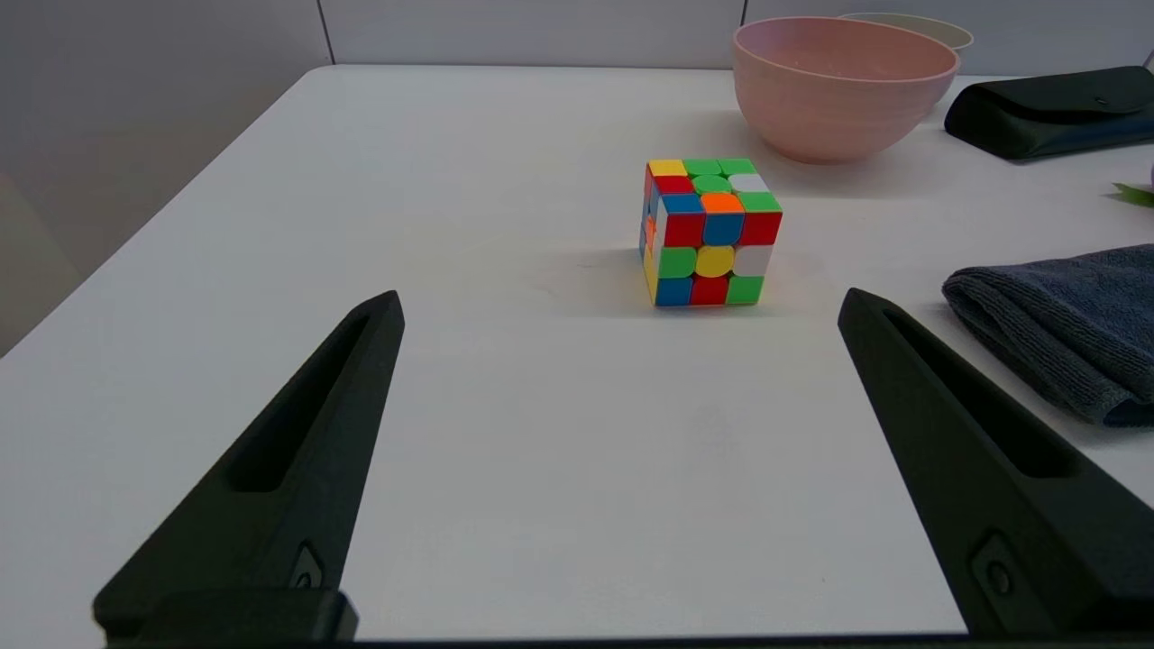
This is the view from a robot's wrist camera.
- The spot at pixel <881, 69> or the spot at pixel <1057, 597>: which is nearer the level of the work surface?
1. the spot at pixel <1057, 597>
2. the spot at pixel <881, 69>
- 2
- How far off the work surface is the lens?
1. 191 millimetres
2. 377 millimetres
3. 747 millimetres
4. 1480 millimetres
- 1
